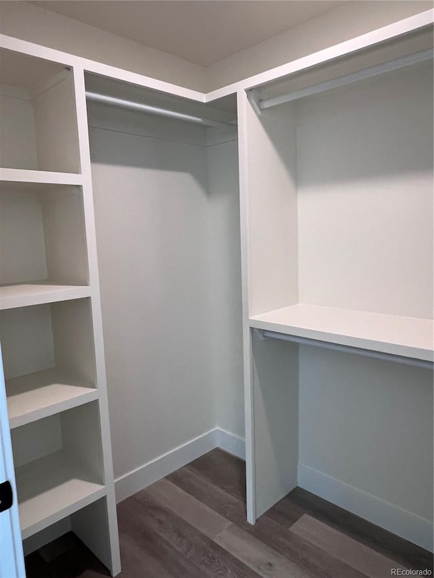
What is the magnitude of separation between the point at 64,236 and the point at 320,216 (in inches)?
47.9

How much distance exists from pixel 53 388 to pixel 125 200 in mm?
1019

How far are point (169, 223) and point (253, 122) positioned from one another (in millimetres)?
794

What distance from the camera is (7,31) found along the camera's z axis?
166 centimetres

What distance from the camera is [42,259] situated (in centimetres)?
189

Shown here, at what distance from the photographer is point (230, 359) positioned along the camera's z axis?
2.65 meters

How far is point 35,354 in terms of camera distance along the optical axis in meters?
1.88

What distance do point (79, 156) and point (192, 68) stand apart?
3.79 feet

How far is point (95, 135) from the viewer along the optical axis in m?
2.03

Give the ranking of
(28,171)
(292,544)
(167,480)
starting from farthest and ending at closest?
1. (167,480)
2. (292,544)
3. (28,171)

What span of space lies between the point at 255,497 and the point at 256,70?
221cm

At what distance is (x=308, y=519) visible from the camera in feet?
6.94

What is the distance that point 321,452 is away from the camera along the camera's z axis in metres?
2.26

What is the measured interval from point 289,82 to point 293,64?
13 centimetres

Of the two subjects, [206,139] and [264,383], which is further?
[206,139]

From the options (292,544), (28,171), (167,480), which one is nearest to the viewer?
(28,171)

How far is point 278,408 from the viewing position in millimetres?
2164

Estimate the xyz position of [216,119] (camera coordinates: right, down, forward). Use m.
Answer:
(0.00, -0.91, 2.23)

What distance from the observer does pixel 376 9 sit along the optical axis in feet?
5.67

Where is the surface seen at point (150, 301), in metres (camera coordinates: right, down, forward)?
(-0.38, 0.07, 2.35)

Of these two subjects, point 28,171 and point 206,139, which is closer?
point 28,171

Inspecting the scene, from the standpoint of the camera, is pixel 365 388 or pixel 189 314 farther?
pixel 189 314

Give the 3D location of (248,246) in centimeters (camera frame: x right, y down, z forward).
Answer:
(14, -19, 188)
